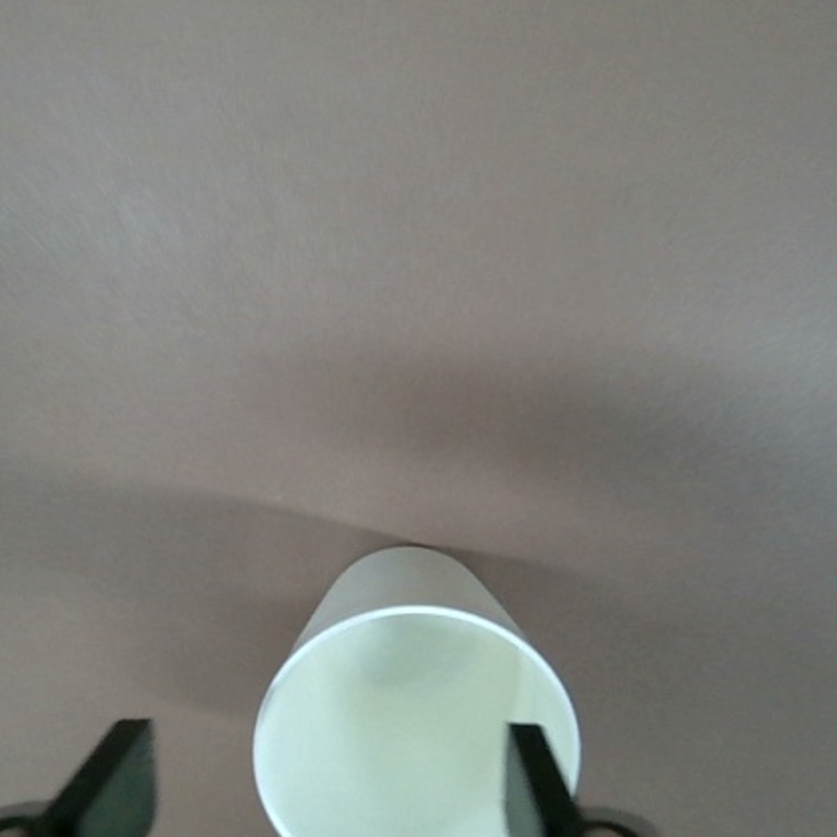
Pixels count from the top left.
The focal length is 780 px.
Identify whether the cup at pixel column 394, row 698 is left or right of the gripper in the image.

Right

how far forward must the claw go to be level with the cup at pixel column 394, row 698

95 millimetres

